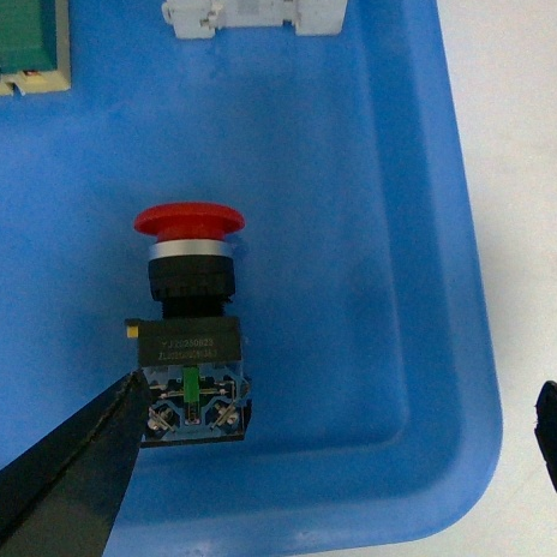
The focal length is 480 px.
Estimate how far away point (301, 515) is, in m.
0.145
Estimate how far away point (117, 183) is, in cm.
19.3
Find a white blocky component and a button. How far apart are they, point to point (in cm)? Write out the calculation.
White blocky component: at (251, 5), depth ≈ 19.7 cm
Button: at (191, 323), depth ≈ 15.2 cm
Offset in the image plane ≈ 12.8 cm
Depth offset = 19.7 - 15.2 = 4.5 cm
Straight-line distance = √(offset in the image plane² + depth offset²) = √(12.8² + 4.5²) = 13.6 cm
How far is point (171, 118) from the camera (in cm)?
20.0
